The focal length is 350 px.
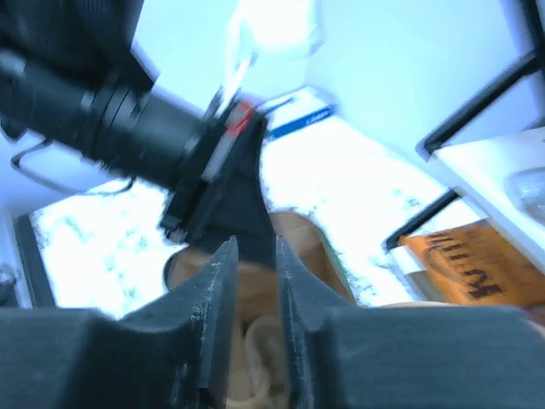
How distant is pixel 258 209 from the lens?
0.243 meters

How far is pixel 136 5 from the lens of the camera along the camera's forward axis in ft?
0.531

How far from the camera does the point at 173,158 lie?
0.203 metres

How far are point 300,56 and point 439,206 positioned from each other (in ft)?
1.497

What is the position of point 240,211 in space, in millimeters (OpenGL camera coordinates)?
(-22, -5, -240)

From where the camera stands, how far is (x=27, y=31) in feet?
0.505

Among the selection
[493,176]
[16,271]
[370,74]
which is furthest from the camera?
[370,74]

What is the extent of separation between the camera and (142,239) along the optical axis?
0.627m

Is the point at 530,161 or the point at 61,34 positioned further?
the point at 530,161

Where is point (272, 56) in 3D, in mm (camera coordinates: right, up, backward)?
(0, 84, -197)

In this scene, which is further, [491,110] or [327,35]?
[327,35]

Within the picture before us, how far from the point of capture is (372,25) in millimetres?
698

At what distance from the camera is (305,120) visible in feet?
2.881

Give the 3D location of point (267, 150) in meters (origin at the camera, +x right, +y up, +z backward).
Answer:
(-0.012, 0.127, -0.821)

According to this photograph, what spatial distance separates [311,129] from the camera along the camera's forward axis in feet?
2.904

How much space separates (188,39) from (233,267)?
26.74 inches

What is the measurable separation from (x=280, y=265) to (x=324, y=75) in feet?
2.735

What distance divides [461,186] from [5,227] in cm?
75.4

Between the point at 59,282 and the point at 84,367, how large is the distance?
0.627 m

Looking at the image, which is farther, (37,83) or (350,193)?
(350,193)

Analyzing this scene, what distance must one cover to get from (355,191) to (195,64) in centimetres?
43.0

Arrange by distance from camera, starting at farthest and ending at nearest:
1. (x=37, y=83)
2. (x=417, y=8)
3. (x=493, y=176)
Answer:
(x=417, y=8)
(x=493, y=176)
(x=37, y=83)

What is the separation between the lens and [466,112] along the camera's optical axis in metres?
0.420
